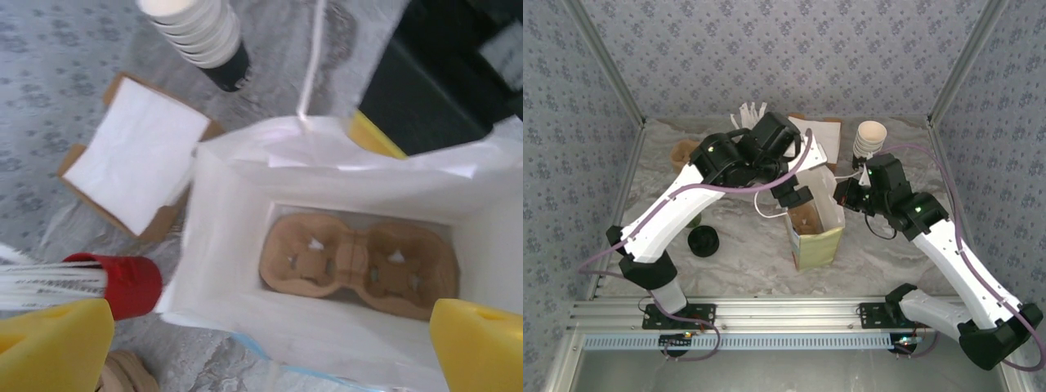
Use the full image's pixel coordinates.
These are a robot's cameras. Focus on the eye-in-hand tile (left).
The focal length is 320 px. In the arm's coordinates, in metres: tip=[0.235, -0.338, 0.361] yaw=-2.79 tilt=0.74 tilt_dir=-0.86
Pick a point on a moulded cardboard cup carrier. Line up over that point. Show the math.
Moulded cardboard cup carrier: at (355, 264)
Where the gripper would land: (347, 285)
Gap right in the image ≈ 0.010 m
Gap up in the image ≈ 0.023 m
Image right, in the arm's axes = (cos(yaw), sin(yaw)) = (cos(-2.79), sin(-2.79)) = (-0.939, -0.344)
Image up, in the arm's axes = (-sin(yaw), cos(yaw)) = (0.344, -0.939)
Move = gap right × image right + gap up × image up = 0.010 × (-0.939, -0.344) + 0.023 × (0.344, -0.939) = (-0.001, -0.025) m
Target = tip + move = (0.235, -0.338) + (-0.001, -0.025) = (0.234, -0.363) m
Length of the move = √((-0.001)² + (-0.025)²) = 0.025 m
Lined up to begin with (within 0.02 m)? 0.025 ≥ 0.02, so no
